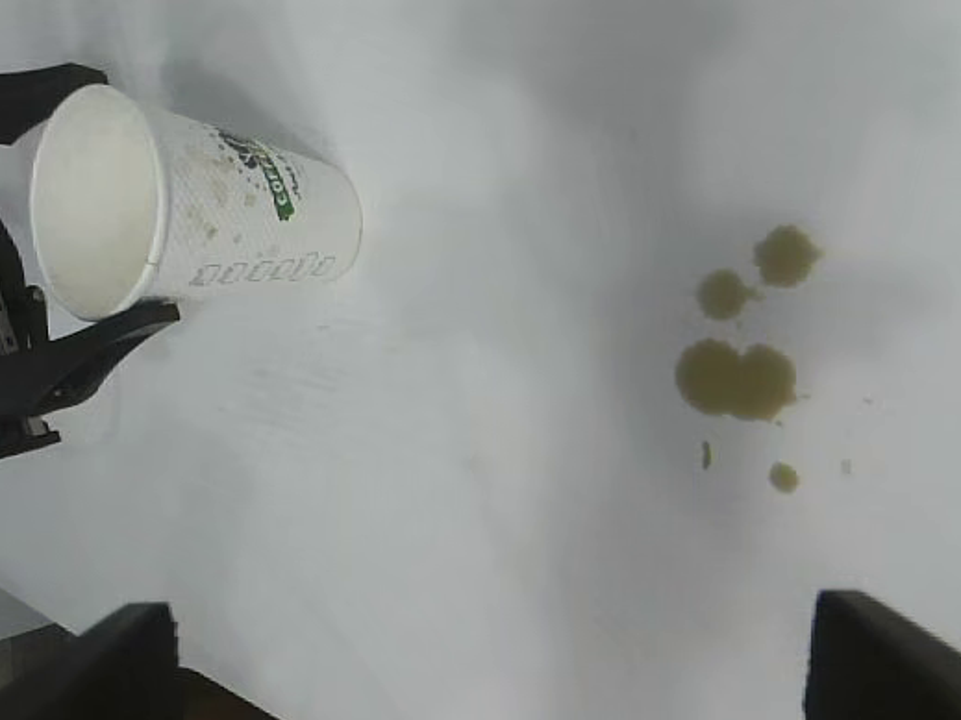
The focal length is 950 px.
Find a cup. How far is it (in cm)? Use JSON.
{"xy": [267, 204], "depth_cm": 34.6}
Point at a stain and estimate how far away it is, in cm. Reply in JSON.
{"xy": [786, 254], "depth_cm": 31.3}
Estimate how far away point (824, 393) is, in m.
0.312
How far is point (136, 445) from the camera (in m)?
0.518
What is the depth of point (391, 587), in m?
0.425
